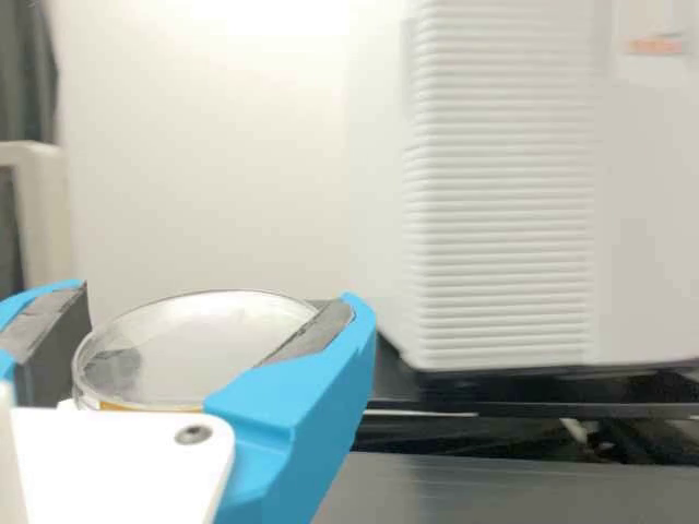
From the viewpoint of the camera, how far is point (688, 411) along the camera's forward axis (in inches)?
15.57

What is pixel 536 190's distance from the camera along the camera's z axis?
33.7 cm

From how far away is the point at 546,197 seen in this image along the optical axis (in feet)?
1.10

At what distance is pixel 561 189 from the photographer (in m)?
0.34

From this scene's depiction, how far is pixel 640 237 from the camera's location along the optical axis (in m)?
0.34
